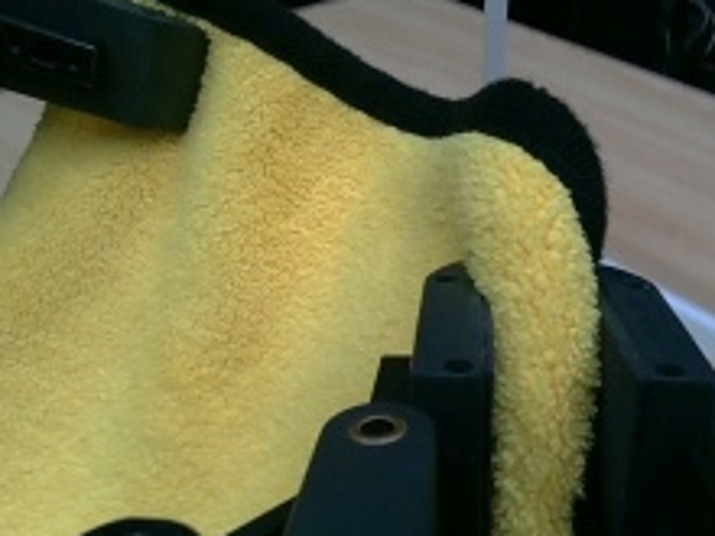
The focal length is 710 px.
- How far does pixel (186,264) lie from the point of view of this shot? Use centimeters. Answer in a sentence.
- Pixel (186,264) lies at roughly 12.7 cm from the camera.
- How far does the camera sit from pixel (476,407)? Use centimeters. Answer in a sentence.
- Relative to the camera, pixel (476,407) sits at a depth of 7.0 cm.
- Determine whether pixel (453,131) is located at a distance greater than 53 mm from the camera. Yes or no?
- Yes
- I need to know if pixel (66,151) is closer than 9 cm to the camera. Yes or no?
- No
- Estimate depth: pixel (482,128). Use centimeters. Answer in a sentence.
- From where the picture was taken, pixel (482,128) is about 10.6 cm away.
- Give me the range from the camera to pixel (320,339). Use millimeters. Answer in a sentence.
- Pixel (320,339) is at a depth of 112 mm.
